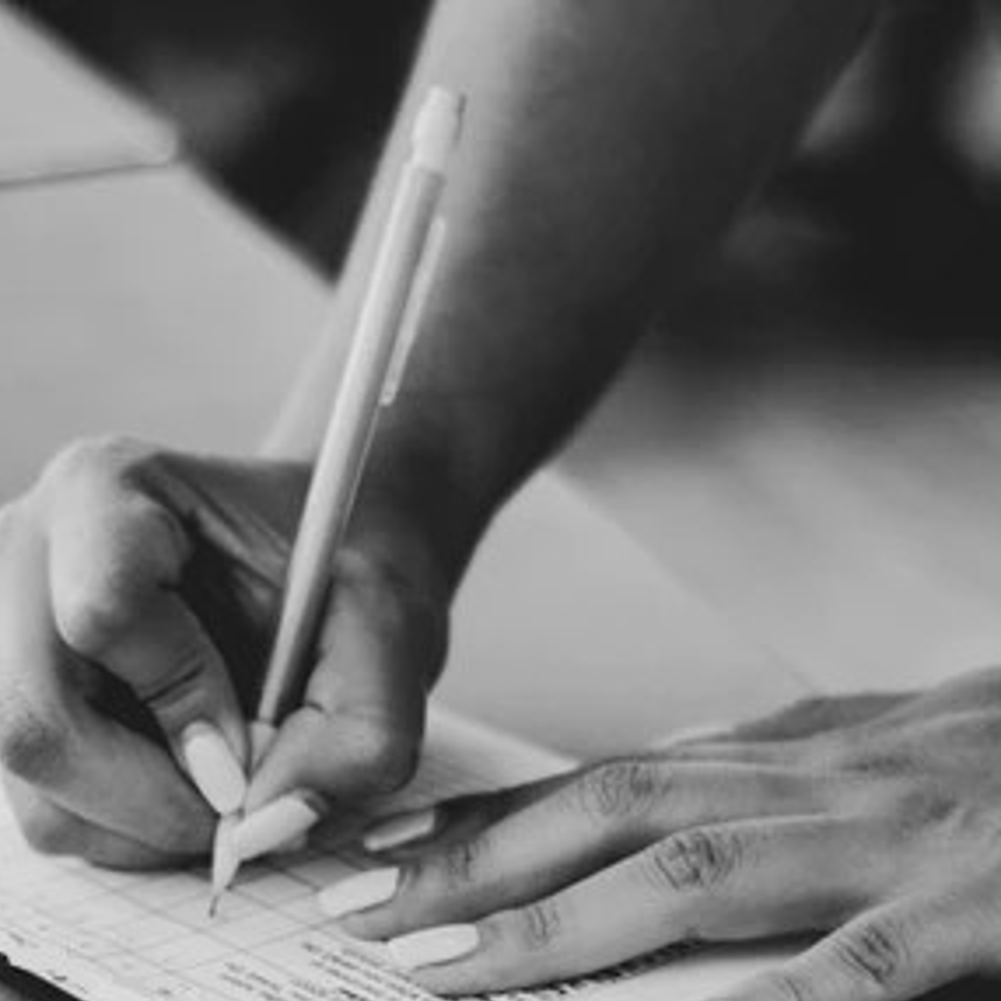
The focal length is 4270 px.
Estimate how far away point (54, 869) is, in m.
0.708
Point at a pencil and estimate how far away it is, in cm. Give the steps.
Pixel: (351, 425)
Opposite edges: (211, 908), (449, 96)
Apparent size = sqrt((449 - 211)^2 + (908 - 96)^2) = 846 px
Actual size: about 14.0 cm
Depth = focal length * actual size / apparent size = 4270 * 14.0 / 846 = 70.7 cm
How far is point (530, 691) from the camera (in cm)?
79.2
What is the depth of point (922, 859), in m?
0.677
